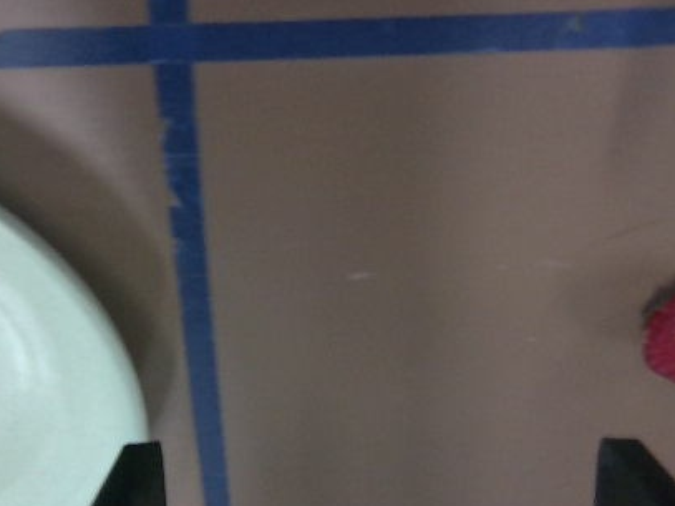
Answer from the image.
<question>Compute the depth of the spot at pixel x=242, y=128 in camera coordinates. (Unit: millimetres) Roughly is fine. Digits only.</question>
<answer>203</answer>
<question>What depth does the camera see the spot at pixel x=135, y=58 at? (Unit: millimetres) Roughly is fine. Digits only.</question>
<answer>191</answer>
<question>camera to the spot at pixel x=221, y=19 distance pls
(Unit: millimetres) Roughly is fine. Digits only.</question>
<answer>188</answer>
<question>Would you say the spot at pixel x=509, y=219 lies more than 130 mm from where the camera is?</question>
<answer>yep</answer>
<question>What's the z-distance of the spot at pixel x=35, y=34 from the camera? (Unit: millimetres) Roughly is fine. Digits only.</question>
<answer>186</answer>
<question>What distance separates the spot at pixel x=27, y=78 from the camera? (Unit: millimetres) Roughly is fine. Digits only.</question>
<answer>192</answer>
